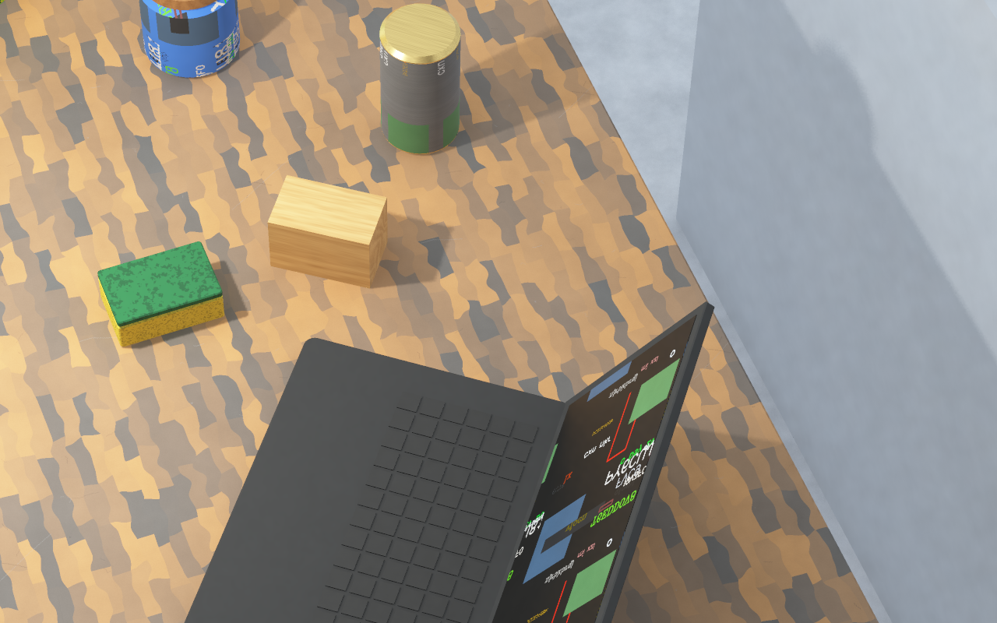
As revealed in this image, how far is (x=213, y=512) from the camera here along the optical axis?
7.395 ft

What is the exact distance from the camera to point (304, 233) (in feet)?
7.71

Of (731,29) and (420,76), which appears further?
(731,29)

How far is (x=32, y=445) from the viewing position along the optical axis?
2.29 m

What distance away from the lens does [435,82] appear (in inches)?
94.39

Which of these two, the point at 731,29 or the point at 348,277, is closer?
the point at 348,277

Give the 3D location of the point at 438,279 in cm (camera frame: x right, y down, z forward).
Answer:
(-4.9, -2.6, 239.3)

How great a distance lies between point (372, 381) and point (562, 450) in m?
0.17

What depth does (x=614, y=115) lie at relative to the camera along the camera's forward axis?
351.6 cm

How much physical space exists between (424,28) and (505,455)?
1.206 feet

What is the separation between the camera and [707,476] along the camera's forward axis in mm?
2283

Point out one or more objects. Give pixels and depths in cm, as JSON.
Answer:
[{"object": "can", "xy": [420, 78], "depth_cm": 239.0}, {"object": "laptop", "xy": [447, 493], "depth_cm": 225.3}]

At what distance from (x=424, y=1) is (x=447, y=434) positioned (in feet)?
1.54

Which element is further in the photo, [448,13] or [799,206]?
[799,206]

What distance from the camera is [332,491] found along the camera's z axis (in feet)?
7.39

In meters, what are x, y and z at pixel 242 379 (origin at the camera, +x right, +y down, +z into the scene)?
(-0.202, 0.054, 2.329)

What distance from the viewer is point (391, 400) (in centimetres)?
230.5

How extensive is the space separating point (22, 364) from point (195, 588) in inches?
10.02
